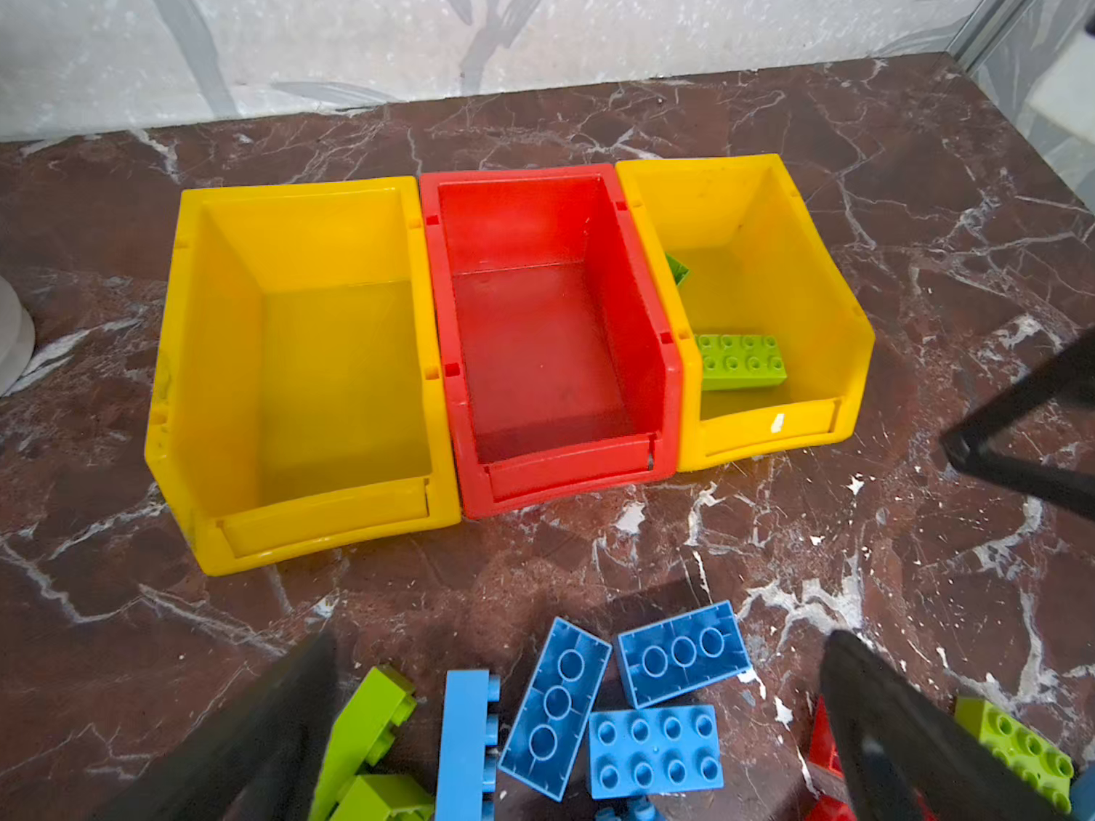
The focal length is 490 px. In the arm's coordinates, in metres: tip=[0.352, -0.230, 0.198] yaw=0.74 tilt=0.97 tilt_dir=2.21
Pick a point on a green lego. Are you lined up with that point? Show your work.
Green lego: at (742, 362)
Spot straight below the gripper: (521, 669)
Error right in the image ≈ 0.138 m
Error up in the image ≈ 0.169 m
Image right, in the arm's axes = (cos(yaw), sin(yaw)) = (cos(0.74), sin(0.74)) = (0.738, 0.674)
Image up, in the arm's axes = (-sin(yaw), cos(yaw)) = (-0.674, 0.738)
Move = error right × image right + error up × image up = 0.138 × (0.738, 0.674) + 0.169 × (-0.674, 0.738) = (-0.012, 0.218) m
Target = tip + move = (0.352, -0.230) + (-0.012, 0.218) = (0.340, -0.012) m
Distance to move = √((-0.012)² + 0.218²) = 0.218 m
Lined up (within 0.02 m)? 0.218 ≥ 0.02, so no
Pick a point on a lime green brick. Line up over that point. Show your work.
Lime green brick: at (379, 707)
Spot straight below the gripper: (521, 669)
Error right in the image ≈ -0.064 m
Error up in the image ≈ -0.014 m
Image right, in the arm's axes = (cos(yaw), sin(yaw)) = (cos(0.74), sin(0.74)) = (0.738, 0.674)
Image up, in the arm's axes = (-sin(yaw), cos(yaw)) = (-0.674, 0.738)
Move = error right × image right + error up × image up = -0.064 × (0.738, 0.674) + (-0.014) × (-0.674, 0.738) = (-0.038, -0.053) m
Target = tip + move = (0.352, -0.230) + (-0.038, -0.053) = (0.314, -0.283) m
Distance to move = √((-0.038)² + (-0.053)²) = 0.065 m
Lined up already (within 0.02 m)? 0.065 ≥ 0.02, so no
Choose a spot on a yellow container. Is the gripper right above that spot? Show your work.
Yellow container: at (297, 444)
Spot straight below the gripper: (521, 669)
Error right in the image ≈ -0.137 m
Error up in the image ≈ 0.109 m
Image right, in the arm's axes = (cos(yaw), sin(yaw)) = (cos(0.74), sin(0.74)) = (0.738, 0.674)
Image up, in the arm's axes = (-sin(yaw), cos(yaw)) = (-0.674, 0.738)
Move = error right × image right + error up × image up = -0.137 × (0.738, 0.674) + 0.109 × (-0.674, 0.738) = (-0.175, -0.012) m
Target = tip + move = (0.352, -0.230) + (-0.175, -0.012) = (0.177, -0.242) m
Distance to move = √((-0.175)² + (-0.012)²) = 0.175 m
Lined up (within 0.02 m)? 0.175 ≥ 0.02, so no
